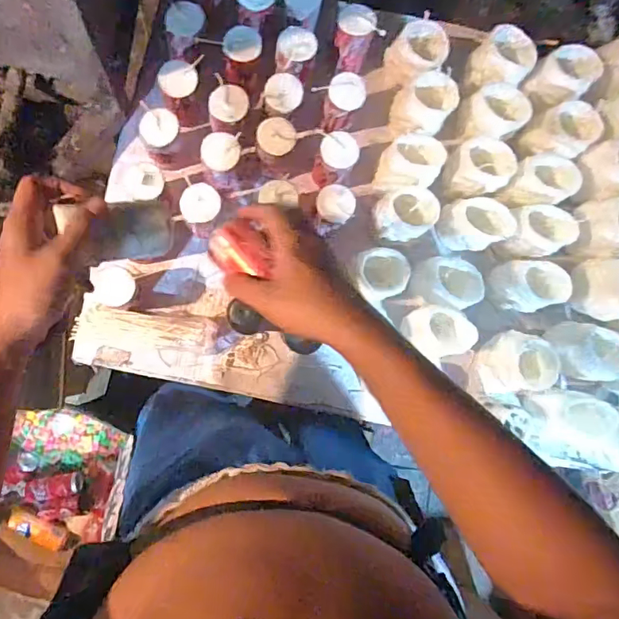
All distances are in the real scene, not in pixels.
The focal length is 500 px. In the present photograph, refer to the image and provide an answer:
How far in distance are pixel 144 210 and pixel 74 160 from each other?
1.058 ft

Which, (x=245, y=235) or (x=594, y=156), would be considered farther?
(x=594, y=156)

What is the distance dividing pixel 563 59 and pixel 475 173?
8.05 inches

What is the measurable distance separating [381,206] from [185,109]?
299mm

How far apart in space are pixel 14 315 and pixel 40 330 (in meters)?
0.03

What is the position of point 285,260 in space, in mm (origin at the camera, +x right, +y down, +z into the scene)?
(-22, -42, 420)

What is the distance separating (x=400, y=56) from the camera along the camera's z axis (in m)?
0.70

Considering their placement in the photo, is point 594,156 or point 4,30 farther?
point 594,156

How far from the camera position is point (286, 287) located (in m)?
0.42

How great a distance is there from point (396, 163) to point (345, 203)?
0.328 feet

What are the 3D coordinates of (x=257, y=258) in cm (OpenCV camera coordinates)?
(-5.0, -4.7, 44.8)

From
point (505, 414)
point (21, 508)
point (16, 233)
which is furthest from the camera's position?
point (21, 508)

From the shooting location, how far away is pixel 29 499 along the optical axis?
117.1 centimetres

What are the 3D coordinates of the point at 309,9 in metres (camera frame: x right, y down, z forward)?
(-0.003, -0.407, 0.670)

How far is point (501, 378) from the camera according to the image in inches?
28.71

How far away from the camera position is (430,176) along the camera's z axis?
0.70 metres

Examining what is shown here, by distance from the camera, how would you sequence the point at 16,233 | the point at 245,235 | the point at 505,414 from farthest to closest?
the point at 505,414 → the point at 245,235 → the point at 16,233

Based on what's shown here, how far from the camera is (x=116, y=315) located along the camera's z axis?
652 mm

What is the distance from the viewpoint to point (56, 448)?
1.19m

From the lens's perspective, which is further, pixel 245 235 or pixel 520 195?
pixel 520 195

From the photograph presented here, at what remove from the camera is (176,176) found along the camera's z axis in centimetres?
64.4

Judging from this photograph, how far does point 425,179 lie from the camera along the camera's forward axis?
70.4cm
